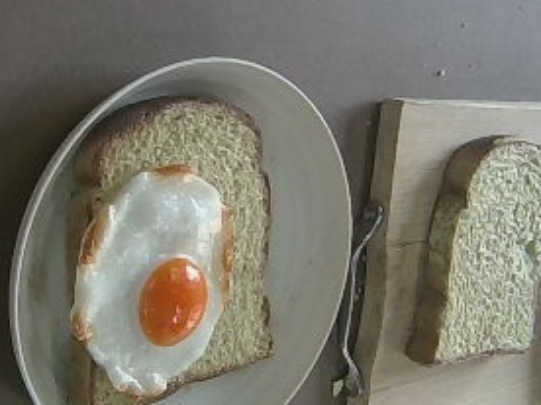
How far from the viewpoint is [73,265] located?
386 mm

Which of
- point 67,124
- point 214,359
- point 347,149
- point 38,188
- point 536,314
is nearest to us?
point 38,188

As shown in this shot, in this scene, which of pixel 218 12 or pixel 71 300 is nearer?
pixel 71 300

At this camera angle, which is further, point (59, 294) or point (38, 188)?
point (59, 294)

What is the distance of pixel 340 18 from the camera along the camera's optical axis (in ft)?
1.624

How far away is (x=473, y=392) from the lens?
2.080 ft

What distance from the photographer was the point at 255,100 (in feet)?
1.444

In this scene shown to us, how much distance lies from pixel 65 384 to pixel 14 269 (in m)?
0.068

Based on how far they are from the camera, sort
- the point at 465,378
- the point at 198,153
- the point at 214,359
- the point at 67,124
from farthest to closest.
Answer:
the point at 465,378 > the point at 214,359 > the point at 198,153 > the point at 67,124

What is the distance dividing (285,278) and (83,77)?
164mm

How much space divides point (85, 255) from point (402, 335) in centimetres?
25.3

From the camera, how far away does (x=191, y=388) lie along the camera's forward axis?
461mm

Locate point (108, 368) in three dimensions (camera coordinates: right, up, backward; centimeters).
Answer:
(-7.0, -7.2, -39.4)

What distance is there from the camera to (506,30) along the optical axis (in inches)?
23.90

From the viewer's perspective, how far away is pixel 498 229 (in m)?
0.583

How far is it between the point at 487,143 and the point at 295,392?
0.199m

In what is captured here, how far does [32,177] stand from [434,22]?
0.281m

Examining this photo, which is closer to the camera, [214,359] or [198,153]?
[198,153]

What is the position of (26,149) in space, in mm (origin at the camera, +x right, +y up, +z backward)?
(-102, 22, -376)

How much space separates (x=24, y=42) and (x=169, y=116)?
0.232ft

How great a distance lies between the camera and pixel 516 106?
0.605 metres

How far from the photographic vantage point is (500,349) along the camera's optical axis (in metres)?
0.612

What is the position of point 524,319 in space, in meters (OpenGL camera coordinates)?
(0.168, -0.078, -0.625)
